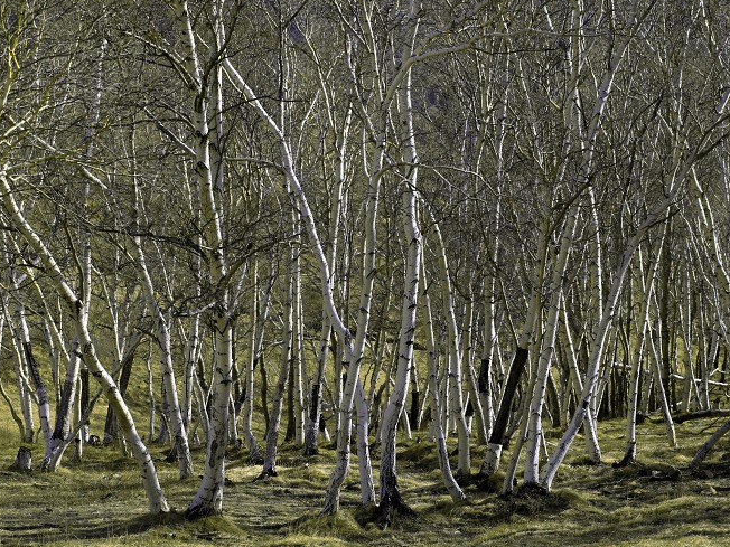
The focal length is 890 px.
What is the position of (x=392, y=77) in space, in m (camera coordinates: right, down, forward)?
(0.33, -2.34, 10.61)

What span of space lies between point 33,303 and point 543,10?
44.9 feet

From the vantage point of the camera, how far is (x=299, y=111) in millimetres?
18347

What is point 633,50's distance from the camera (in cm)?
1406

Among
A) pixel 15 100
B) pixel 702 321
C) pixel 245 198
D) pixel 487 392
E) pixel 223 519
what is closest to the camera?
pixel 15 100

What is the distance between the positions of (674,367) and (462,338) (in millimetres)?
14495

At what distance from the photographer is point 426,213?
1332 cm

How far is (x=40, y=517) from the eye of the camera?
10930 millimetres

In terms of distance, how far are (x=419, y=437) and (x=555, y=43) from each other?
11985 millimetres

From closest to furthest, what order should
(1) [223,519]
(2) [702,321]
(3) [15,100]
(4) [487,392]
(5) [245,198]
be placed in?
(3) [15,100], (1) [223,519], (5) [245,198], (4) [487,392], (2) [702,321]

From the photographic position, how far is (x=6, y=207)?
9.08 metres

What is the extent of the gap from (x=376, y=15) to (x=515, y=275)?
362 inches

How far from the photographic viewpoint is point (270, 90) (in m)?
16.4

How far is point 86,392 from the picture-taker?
58.9 feet

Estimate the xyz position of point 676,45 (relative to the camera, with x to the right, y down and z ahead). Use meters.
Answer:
(4.76, -3.49, 13.49)

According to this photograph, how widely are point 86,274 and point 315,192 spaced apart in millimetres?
5000

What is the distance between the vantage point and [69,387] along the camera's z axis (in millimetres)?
15287

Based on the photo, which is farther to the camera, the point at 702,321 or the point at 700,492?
the point at 702,321

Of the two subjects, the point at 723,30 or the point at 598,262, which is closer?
the point at 598,262

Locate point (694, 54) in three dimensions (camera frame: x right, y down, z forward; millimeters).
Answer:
(6022, -4008, 16128)

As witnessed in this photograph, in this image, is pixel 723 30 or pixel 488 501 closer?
pixel 488 501

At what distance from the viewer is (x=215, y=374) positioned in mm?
9801

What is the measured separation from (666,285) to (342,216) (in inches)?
286
